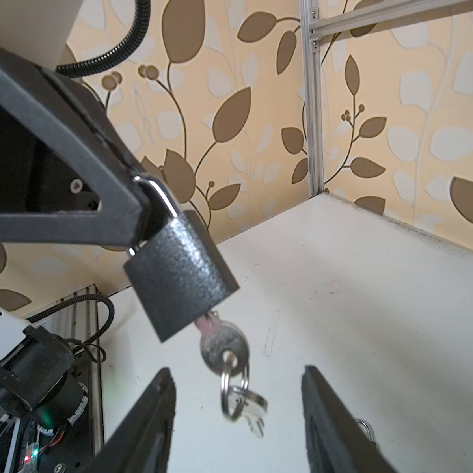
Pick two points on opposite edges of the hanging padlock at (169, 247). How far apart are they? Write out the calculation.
True size ≈ 3.1 cm
Opposite edges: (125, 272), (205, 227)
Apparent size = √((205 - 125)² + (272 - 227)²) = 92 px
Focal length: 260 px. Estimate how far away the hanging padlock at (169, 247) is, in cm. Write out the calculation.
Distance = focal length · true size / apparent size = 260 · 3.1 / 92 = 8.8 cm
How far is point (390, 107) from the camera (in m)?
0.601
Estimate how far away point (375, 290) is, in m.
0.497
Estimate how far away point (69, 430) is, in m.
0.386
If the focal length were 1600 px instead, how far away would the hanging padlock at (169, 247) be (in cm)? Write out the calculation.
Distance = focal length · true size / apparent size = 1600 · 3.1 / 92 = 53.9 cm
